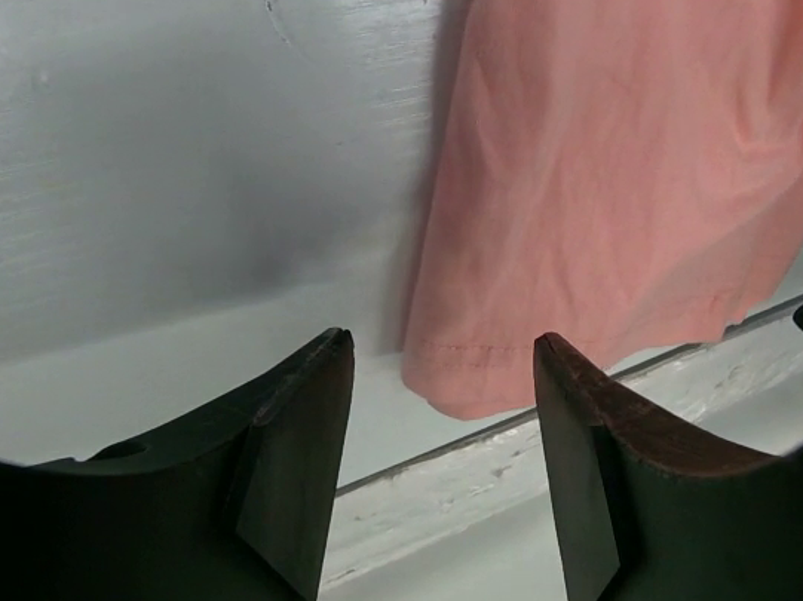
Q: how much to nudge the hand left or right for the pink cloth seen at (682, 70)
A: 63 millimetres right
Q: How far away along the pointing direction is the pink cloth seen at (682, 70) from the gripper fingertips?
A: approximately 57 millimetres
